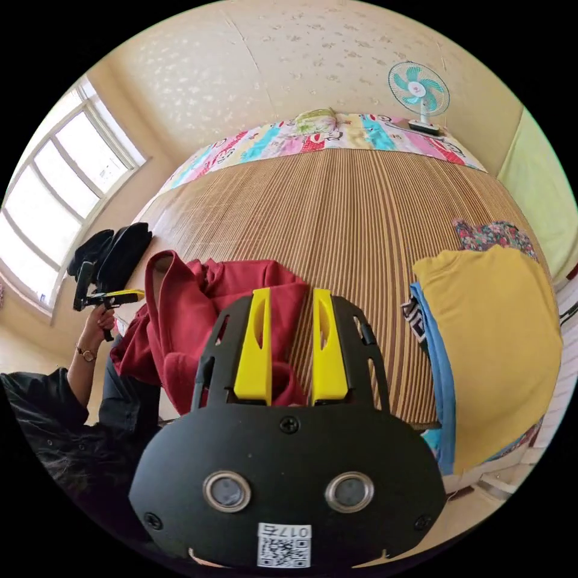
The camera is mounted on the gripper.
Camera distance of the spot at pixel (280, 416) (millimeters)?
Its depth is about 46 mm.
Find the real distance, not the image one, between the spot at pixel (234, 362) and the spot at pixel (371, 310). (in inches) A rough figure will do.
Best guess: 9 in.
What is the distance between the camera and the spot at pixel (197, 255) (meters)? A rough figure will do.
About 0.42 m.
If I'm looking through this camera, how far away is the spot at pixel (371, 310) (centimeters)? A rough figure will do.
The camera is 25 cm from the spot at pixel (371, 310).
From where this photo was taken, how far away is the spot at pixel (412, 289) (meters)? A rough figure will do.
The camera is 0.23 m from the spot at pixel (412, 289).
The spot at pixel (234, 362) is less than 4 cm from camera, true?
no
